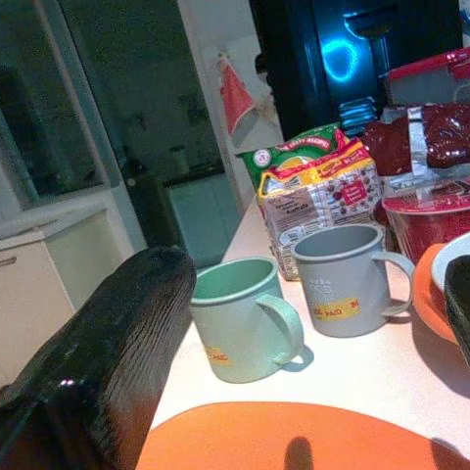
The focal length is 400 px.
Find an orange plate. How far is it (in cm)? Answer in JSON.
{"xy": [229, 436], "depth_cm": 24.6}
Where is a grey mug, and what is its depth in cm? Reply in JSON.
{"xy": [340, 259], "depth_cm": 32.0}
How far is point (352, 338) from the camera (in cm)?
34.0
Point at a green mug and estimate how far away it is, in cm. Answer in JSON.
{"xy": [249, 328], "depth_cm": 30.3}
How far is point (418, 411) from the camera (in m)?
0.25
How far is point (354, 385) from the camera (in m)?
0.28
